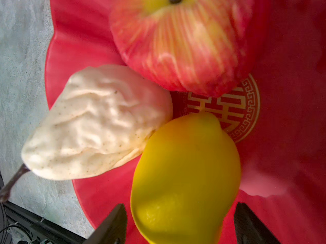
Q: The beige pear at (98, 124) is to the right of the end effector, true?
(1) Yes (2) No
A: 2
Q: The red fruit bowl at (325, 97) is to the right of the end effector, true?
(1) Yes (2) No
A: 1
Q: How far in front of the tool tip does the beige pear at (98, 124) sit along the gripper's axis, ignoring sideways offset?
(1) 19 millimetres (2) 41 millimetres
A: 1
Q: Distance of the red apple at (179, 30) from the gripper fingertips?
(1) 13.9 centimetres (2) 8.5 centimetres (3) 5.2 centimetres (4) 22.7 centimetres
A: 2
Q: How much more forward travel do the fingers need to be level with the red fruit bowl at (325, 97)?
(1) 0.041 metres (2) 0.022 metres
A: 2
